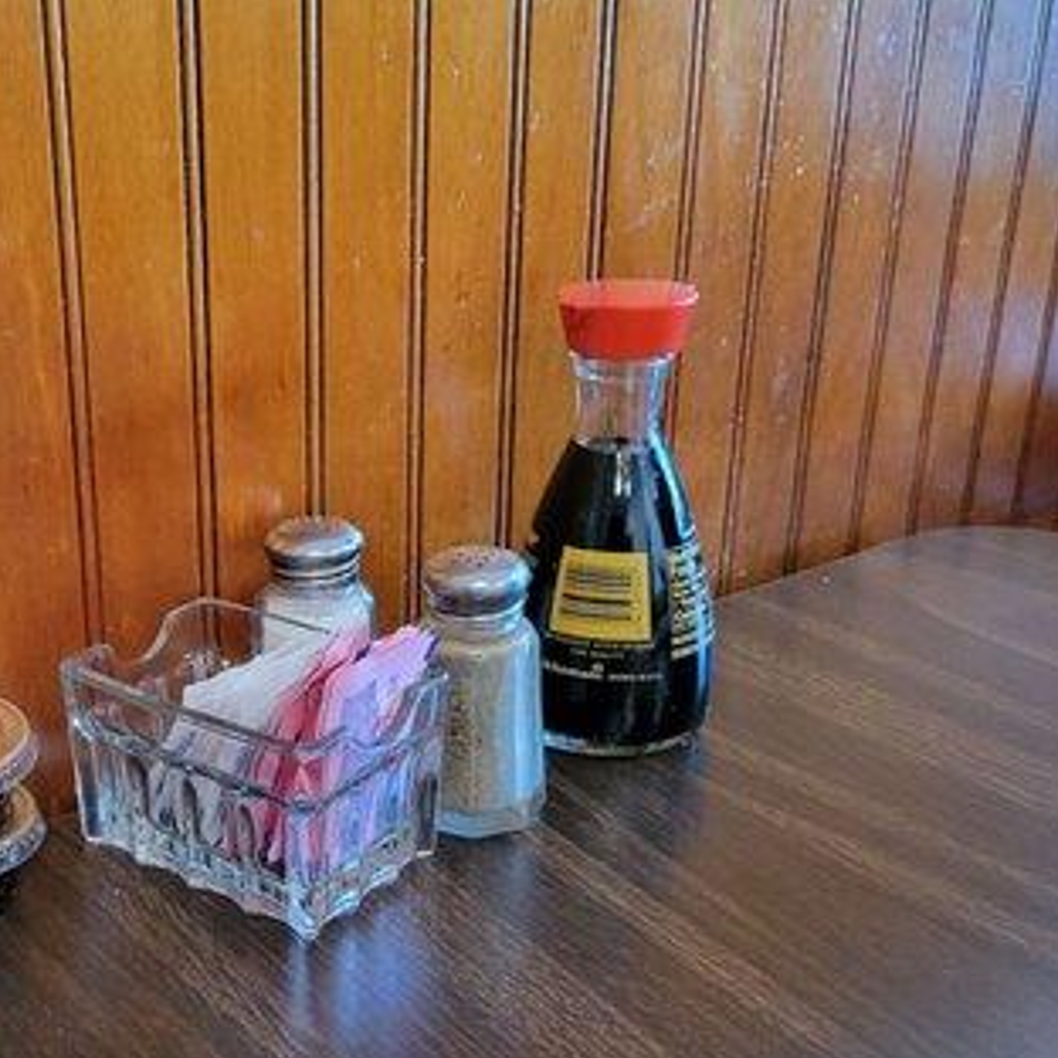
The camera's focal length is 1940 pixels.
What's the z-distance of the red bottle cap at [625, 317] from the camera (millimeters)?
535

